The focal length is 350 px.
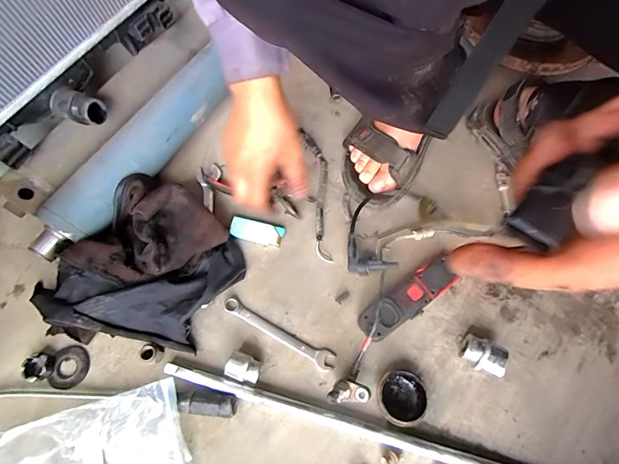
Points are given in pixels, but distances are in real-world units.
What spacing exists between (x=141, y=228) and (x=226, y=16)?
267mm

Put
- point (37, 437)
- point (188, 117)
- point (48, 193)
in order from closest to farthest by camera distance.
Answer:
1. point (37, 437)
2. point (48, 193)
3. point (188, 117)

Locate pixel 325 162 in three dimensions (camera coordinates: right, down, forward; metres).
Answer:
(0.025, -0.108, 0.541)

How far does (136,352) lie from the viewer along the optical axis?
16.89 inches

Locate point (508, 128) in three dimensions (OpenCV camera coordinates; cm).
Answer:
(27.8, -14.5, 49.2)

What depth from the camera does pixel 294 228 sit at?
49.7 cm

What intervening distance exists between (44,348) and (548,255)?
0.522 m

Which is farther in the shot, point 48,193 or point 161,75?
point 161,75

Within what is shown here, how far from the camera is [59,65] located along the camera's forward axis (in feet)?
1.417

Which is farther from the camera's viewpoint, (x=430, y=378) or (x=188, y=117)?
(x=188, y=117)

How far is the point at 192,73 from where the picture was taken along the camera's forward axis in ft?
1.672

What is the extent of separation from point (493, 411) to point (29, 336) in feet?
1.855

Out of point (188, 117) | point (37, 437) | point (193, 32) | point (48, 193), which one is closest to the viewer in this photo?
point (37, 437)

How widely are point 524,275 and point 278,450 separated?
1.183 ft

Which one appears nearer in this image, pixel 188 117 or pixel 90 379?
pixel 90 379

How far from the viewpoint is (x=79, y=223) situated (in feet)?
1.404

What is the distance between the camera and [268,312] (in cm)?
45.3

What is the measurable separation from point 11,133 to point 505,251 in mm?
543

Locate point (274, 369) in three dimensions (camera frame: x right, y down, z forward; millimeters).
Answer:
(-43, 167, 425)

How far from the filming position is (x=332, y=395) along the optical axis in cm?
37.1

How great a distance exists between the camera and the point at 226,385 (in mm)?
411

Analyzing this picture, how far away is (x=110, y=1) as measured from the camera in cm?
45.1

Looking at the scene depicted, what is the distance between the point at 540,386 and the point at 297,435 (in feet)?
0.977
